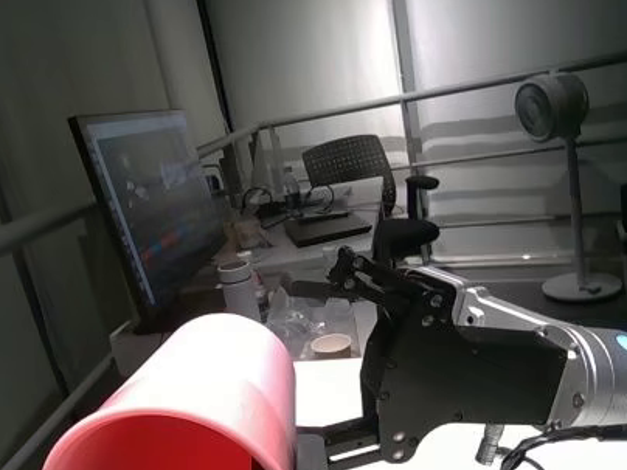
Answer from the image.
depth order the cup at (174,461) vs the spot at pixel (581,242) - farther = the spot at pixel (581,242)
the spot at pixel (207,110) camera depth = 3.14m
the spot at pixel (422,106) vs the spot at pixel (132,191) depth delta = 2.12m
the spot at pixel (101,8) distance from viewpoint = 2.04m
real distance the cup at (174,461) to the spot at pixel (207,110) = 3.06m
